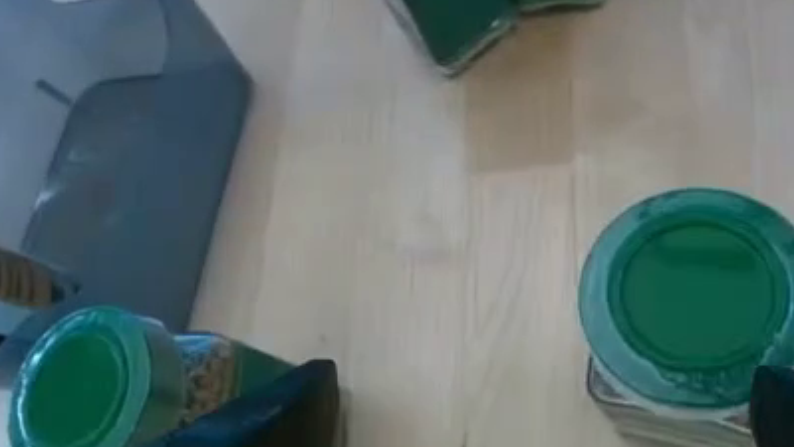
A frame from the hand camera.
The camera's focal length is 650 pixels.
The grey bin at (48, 128) stays where it is. Does the green-lidded jar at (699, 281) need to move up or down in the image to get there? Answer in JSON.
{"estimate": "up"}
To get the grey bin at (48, 128) over to the green-lidded jar, would it have to go right or left in the image? Answer in JSON.
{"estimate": "right"}
in terms of distance from the camera, is the green-lidded jar farther or closer than the grey bin at (48, 128)? Answer in JSON.
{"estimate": "closer"}
